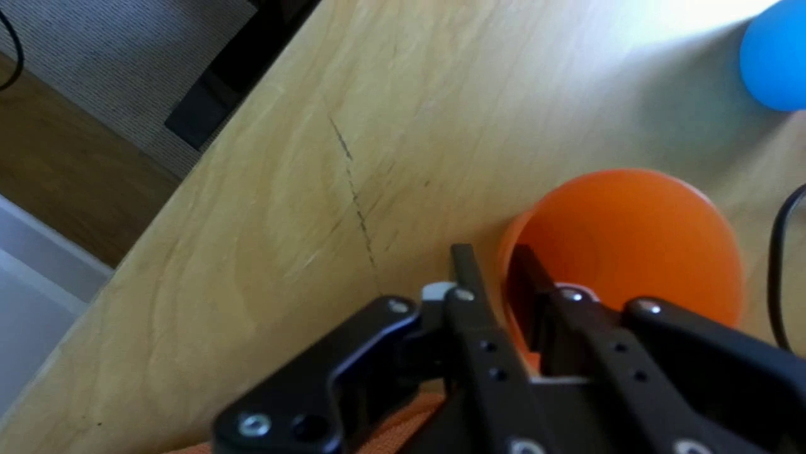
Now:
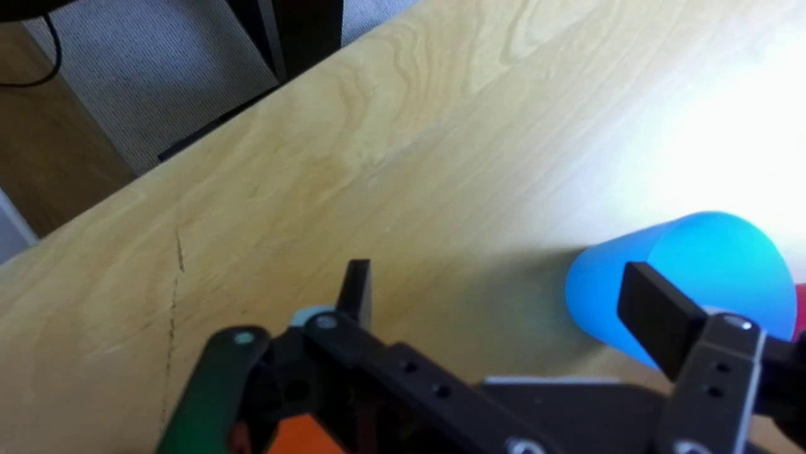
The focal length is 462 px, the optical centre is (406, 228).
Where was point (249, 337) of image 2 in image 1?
on the gripper
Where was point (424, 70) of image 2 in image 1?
out of view
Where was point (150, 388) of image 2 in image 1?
[361, 286]
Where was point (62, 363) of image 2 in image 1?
[268, 285]
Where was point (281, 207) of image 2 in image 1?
[427, 60]
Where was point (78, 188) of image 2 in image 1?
[93, 183]
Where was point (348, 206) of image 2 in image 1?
[496, 40]
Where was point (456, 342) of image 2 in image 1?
[642, 156]
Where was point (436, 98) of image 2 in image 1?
out of view
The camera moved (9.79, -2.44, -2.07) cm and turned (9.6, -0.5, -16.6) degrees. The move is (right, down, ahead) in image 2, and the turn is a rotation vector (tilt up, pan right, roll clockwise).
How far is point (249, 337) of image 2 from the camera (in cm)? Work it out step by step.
Same point in image 1: it moves with the camera, so can't triangulate
Depth by eye ≈ 10.7 cm
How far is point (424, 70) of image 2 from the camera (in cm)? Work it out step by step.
Same point in image 1: out of view, so can't triangulate
Depth by eye ≈ 27.3 cm
